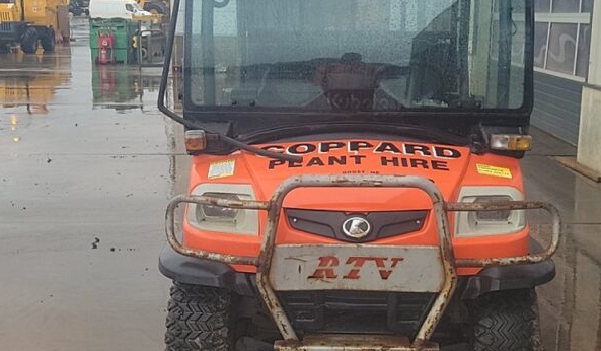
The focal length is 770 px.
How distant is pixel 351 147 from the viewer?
11.4 feet

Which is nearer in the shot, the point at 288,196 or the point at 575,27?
the point at 288,196

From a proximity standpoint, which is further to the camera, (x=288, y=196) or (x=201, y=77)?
(x=201, y=77)

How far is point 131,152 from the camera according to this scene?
1001 centimetres

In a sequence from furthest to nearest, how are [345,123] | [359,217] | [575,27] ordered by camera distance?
[575,27], [345,123], [359,217]

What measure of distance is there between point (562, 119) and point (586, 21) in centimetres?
149

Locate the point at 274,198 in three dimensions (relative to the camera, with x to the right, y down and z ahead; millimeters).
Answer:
(-103, 89, 3033)

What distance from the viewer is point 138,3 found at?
127 ft

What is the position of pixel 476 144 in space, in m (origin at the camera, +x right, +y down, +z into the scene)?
(0.83, -0.15, 3.58)

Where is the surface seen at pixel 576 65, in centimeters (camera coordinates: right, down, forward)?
(381, -152, 1044)

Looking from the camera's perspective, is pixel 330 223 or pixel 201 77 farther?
pixel 201 77

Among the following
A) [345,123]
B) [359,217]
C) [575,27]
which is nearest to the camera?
[359,217]

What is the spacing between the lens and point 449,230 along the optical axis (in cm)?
305

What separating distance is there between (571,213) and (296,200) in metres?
4.73

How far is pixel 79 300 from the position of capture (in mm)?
5045

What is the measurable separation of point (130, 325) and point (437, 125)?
225 cm

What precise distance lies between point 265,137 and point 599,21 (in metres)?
6.21

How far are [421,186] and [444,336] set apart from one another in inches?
31.9

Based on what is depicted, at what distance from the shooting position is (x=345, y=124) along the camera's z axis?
3669 mm

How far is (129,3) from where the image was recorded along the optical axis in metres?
34.4

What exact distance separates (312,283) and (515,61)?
1542 mm

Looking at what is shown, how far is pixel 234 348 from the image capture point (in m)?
3.43

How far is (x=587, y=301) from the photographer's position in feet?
16.4
